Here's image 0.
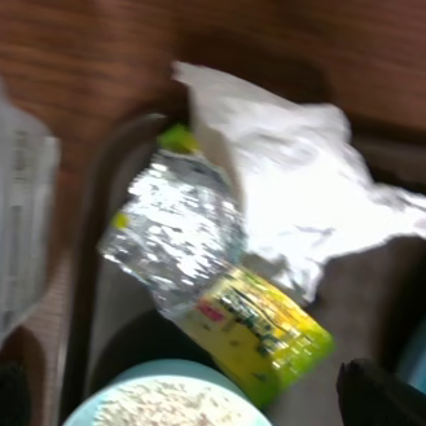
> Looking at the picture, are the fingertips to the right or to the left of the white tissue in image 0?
left
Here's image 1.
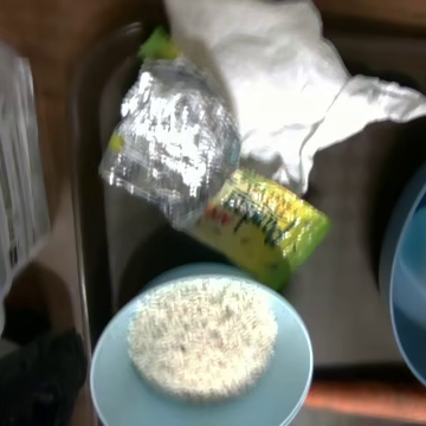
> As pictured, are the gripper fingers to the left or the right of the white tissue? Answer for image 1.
left
